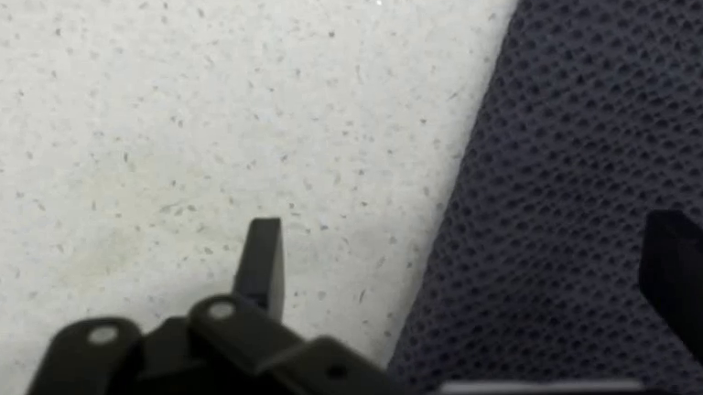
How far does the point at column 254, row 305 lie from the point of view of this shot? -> The estimated depth of the point at column 254, row 305 from the camera is 114 mm.
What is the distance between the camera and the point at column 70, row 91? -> The camera's distance to the point at column 70, row 91 comes out to 238 mm.
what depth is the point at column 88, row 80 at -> The point at column 88, row 80 sits 236 mm from the camera.
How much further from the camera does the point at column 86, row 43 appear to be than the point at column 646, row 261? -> The offset in depth of the point at column 86, row 43 relative to the point at column 646, row 261 is 71 mm.
